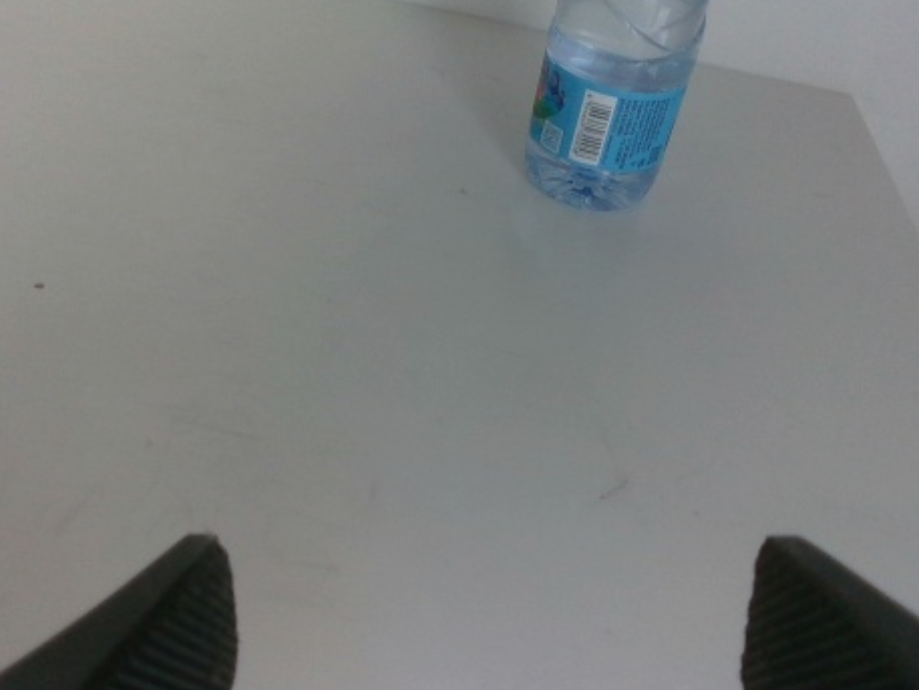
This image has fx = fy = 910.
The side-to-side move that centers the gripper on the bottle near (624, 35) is 2.5 in to the right.
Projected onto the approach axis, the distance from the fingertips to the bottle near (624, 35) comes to 11.7 in.
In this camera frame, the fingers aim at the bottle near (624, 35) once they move up.
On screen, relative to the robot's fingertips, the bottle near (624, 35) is higher.
